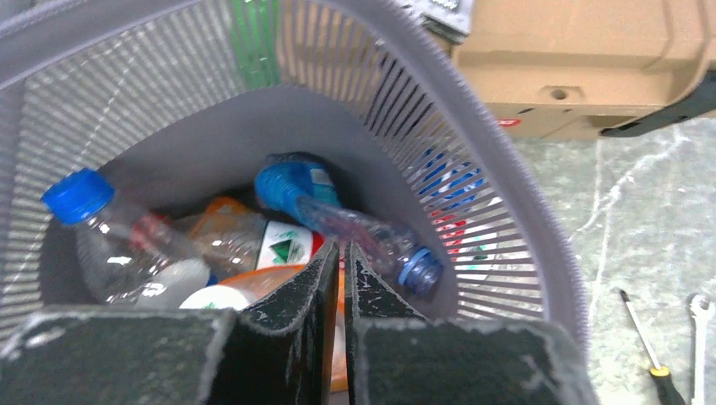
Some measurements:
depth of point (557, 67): 0.286 m
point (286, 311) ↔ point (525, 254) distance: 0.130 m
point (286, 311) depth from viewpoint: 0.078 m
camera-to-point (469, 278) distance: 0.221 m
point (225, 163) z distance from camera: 0.306 m
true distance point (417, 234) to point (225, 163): 0.170 m
